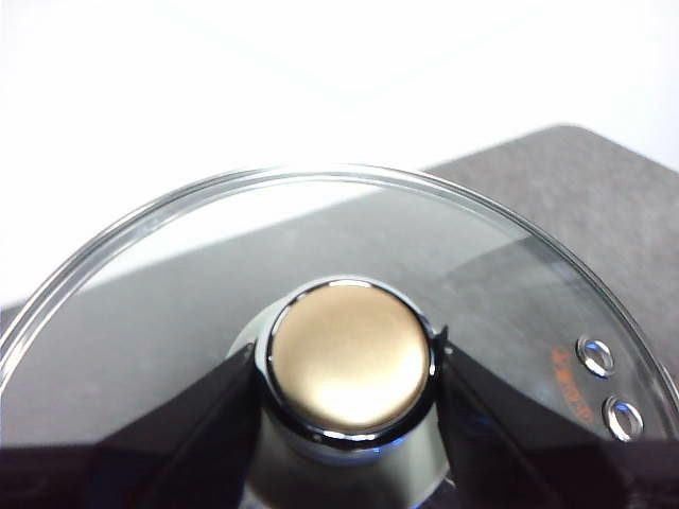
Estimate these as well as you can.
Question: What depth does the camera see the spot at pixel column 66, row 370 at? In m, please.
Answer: That's 0.592 m.

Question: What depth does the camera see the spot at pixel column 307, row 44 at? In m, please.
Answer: That's 0.671 m.

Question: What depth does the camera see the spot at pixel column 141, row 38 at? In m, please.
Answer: That's 0.564 m.

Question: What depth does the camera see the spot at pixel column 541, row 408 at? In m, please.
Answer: That's 0.090 m.

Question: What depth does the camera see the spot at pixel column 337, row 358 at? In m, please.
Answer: That's 0.099 m.

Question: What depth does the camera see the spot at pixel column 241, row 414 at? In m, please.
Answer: That's 0.104 m.

